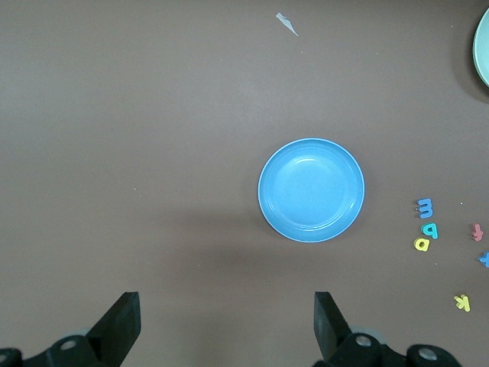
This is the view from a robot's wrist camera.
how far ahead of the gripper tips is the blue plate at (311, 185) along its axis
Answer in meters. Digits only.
0.405
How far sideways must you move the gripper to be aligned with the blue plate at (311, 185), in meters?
0.132 right
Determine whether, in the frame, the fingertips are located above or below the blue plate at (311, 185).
below
